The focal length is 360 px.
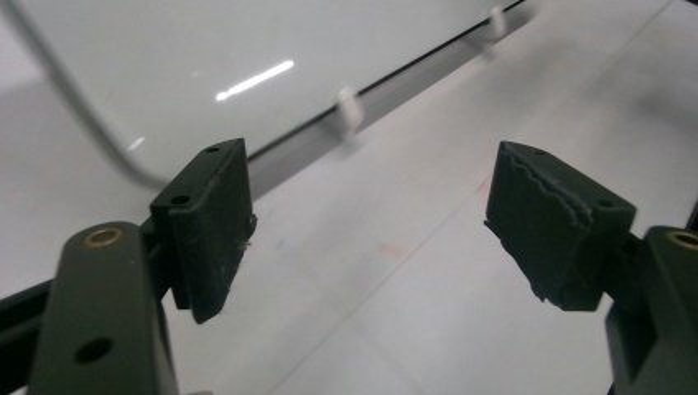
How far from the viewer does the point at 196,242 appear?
0.248ft

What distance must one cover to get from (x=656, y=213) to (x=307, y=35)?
253 mm

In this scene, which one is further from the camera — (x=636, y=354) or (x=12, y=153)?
(x=12, y=153)

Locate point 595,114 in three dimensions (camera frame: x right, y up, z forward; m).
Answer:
(0.199, 0.068, 0.287)

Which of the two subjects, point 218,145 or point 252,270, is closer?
point 218,145

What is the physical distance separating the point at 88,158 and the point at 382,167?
0.167 meters

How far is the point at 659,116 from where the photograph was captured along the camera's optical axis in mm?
299

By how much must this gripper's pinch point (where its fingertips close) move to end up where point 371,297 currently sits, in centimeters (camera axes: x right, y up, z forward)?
(0.6, -5.4, 6.9)

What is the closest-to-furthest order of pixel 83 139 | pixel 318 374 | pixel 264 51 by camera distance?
1. pixel 318 374
2. pixel 264 51
3. pixel 83 139

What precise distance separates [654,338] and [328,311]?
12.8 centimetres

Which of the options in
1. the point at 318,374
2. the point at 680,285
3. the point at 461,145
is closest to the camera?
the point at 680,285

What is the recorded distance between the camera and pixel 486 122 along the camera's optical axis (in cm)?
26.0

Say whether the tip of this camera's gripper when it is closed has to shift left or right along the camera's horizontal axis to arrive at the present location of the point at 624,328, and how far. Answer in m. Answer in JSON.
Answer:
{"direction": "right", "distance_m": 0.050}

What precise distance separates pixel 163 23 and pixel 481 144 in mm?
199

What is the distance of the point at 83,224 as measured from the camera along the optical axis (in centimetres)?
17.6

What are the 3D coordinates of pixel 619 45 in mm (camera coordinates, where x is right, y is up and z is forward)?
(272, 153, 356)

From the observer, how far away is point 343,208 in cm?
20.3

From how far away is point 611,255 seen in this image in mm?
76

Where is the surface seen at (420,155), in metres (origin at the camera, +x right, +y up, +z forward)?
(0.046, 0.028, 0.233)

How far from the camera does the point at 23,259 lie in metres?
0.163

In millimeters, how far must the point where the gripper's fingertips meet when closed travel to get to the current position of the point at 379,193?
105

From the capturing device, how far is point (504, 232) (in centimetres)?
10.1

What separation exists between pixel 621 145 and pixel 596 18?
0.628 feet

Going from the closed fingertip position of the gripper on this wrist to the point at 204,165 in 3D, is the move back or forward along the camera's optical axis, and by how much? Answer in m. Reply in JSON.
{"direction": "back", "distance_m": 0.017}

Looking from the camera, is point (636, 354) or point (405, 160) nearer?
point (636, 354)

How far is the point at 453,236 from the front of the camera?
0.667ft

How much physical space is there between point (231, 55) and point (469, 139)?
16.4 cm
